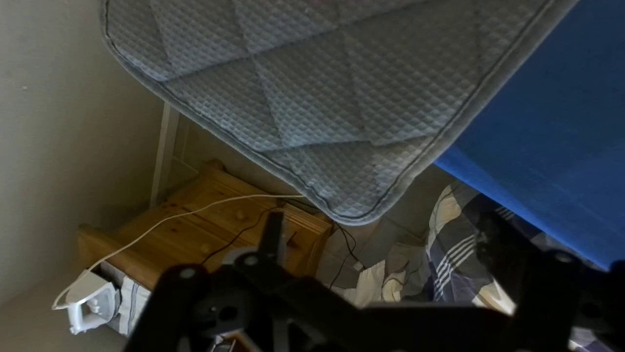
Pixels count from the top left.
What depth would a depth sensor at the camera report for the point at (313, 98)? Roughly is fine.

17 cm

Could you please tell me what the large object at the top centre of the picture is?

A grey quilted fabric pad

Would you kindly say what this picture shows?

The picture shows a tilted indoor view with a grey quilted pad in front of a wooden piece of furniture, a blue surface and some patterned fabric.

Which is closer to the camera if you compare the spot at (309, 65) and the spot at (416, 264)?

The spot at (309, 65)

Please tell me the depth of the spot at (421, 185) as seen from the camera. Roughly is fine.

129 cm

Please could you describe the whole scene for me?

This is a dim room seen at a tilted angle, with a grey quilted pad at the top and a smooth blue surface on the right. Below them are a wooden piece of furniture, a white device with a pale cord, and some plaid fabric. Dark, blurry gripper parts cover the bottom edge of the view.

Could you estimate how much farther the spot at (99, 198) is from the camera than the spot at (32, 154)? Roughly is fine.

35 cm

